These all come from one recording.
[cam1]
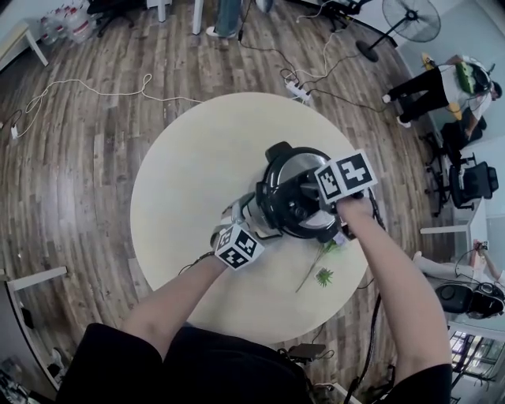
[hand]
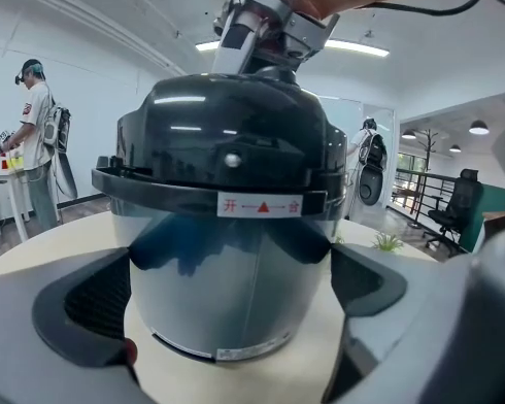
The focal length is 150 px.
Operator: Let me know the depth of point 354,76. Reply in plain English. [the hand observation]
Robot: Close to 2.66 m.
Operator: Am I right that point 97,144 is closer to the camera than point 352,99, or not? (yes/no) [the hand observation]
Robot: Yes.
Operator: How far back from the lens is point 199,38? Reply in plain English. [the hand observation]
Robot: It's roughly 2.32 m from the lens.
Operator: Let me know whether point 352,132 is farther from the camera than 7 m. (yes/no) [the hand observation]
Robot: No.
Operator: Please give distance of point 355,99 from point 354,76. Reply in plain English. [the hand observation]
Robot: About 0.59 m apart.
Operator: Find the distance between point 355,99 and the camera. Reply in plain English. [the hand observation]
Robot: The camera is 2.86 m from point 355,99.
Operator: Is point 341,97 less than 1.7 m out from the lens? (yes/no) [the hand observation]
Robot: No.
